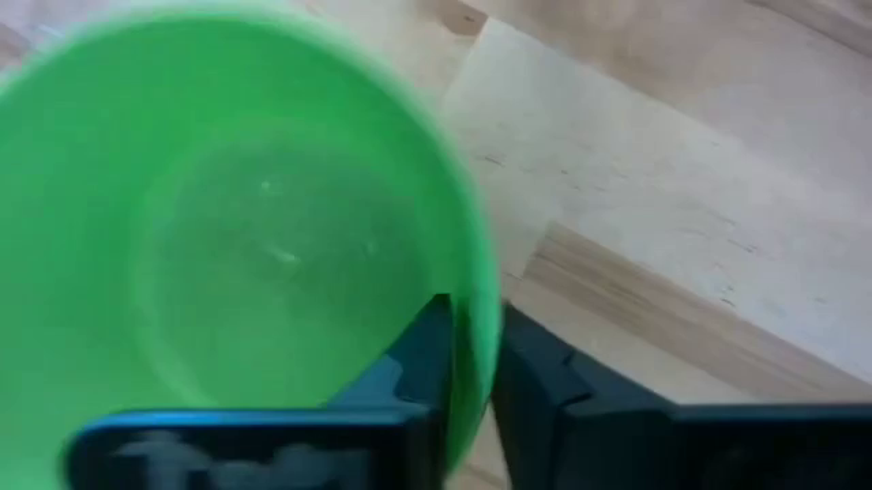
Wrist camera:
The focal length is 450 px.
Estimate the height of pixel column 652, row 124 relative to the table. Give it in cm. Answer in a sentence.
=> It's 0 centimetres up.
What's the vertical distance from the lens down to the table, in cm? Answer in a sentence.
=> It's 13 centimetres up.
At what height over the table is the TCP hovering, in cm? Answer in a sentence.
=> The drop is 2 centimetres.
